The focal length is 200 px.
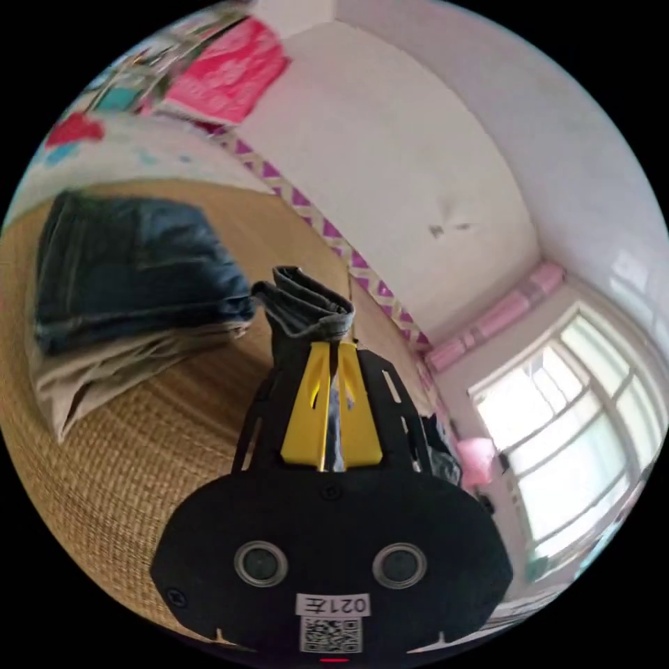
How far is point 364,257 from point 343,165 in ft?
3.333

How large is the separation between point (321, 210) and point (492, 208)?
208.0 centimetres

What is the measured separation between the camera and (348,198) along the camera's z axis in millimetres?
1671

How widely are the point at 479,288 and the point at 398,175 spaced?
1825 millimetres

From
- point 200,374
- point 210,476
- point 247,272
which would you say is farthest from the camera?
point 247,272

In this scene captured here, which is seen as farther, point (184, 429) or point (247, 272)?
point (247, 272)

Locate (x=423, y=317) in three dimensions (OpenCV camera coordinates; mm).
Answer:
(1178, -313, 2512)

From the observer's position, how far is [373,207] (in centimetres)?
172.1

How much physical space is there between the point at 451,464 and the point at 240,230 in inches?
56.15

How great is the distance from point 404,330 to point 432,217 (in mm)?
1493

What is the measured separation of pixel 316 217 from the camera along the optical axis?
5.830 ft

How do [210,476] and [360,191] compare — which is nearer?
[210,476]

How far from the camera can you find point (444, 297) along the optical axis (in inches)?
92.17

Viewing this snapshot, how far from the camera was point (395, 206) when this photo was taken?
1.708 metres

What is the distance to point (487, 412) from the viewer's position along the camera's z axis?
6.127ft

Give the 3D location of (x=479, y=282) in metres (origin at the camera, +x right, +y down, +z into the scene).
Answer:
(1.962, -0.794, 2.202)

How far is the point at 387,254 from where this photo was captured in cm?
202.4

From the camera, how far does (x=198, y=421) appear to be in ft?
0.753

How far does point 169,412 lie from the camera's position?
0.658 ft

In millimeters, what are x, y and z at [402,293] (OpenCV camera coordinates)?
(811, -578, 2309)

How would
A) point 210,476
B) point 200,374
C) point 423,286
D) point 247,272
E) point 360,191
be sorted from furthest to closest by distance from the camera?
1. point 423,286
2. point 360,191
3. point 247,272
4. point 200,374
5. point 210,476

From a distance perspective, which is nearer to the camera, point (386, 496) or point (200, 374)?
point (386, 496)

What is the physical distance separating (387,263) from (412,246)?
35.9 centimetres
